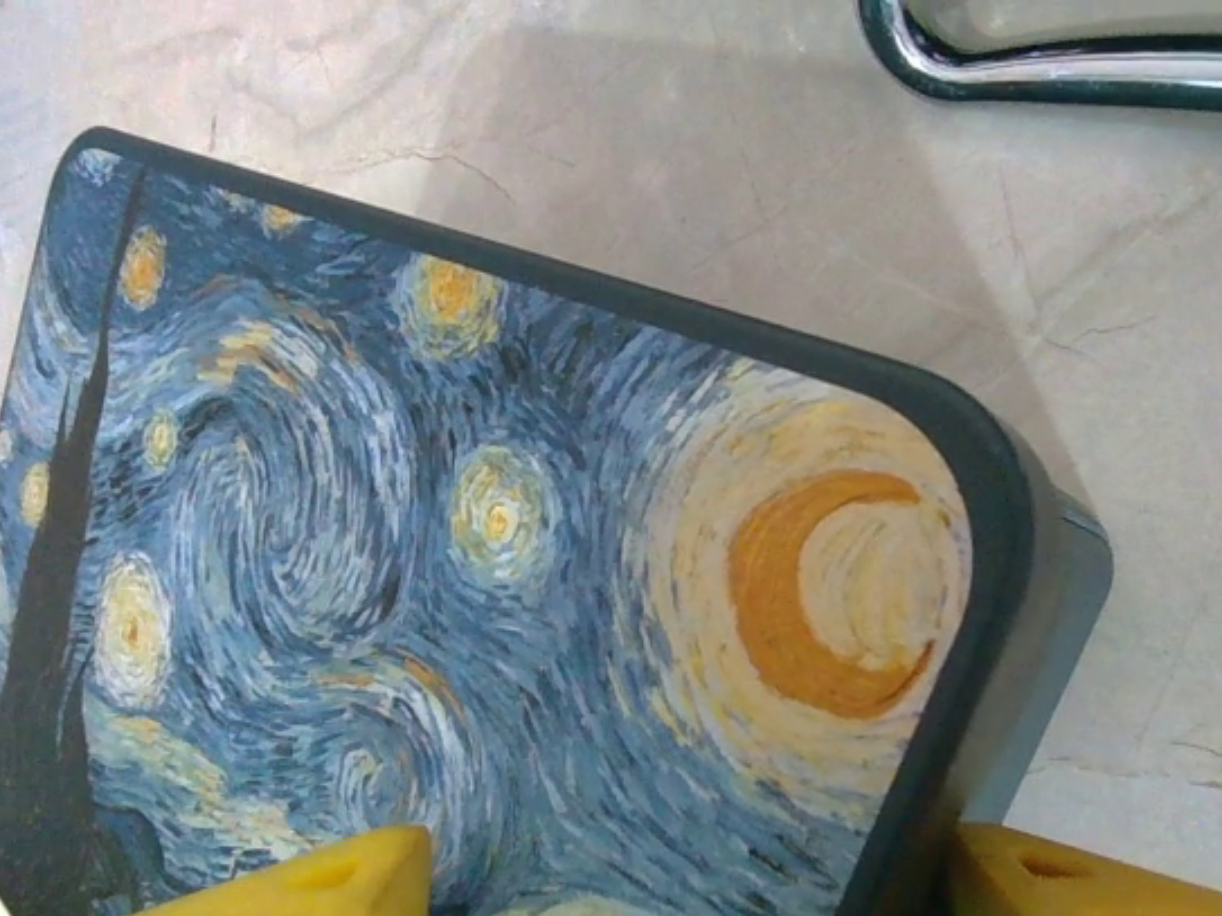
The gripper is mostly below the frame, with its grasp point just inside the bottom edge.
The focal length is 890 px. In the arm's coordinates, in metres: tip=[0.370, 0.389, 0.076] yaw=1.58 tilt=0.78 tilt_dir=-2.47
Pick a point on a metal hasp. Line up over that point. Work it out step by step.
Metal hasp: pixel (1211, 73)
Where the gripper would land: (687, 876)
Error right in the picture ≈ 0.055 m
Error up in the picture ≈ 0.098 m
Picture right, in the arm's axes = (cos(yaw), sin(yaw)) = (cos(1.58), sin(1.58)) = (-0.009, 1.000)
Picture up, in the arm's axes = (-sin(yaw), cos(yaw)) = (-1.000, -0.009)
Move = error right × picture right + error up × picture up = 0.055 × (-0.009, 1.000) + 0.098 × (-1.000, -0.009) = (-0.098, 0.054) m
Target = tip + move = (0.370, 0.389) + (-0.098, 0.054) = (0.272, 0.443) m
Length of the move = √((-0.098)² + 0.054²) = 0.112 m
Lined up already (within 0.02 m)? 0.112 ≥ 0.02, so no
